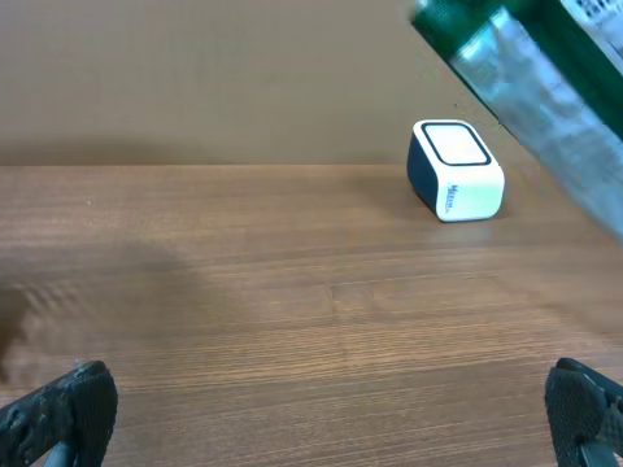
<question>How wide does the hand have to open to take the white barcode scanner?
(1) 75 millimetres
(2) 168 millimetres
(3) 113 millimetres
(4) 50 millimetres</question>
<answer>3</answer>
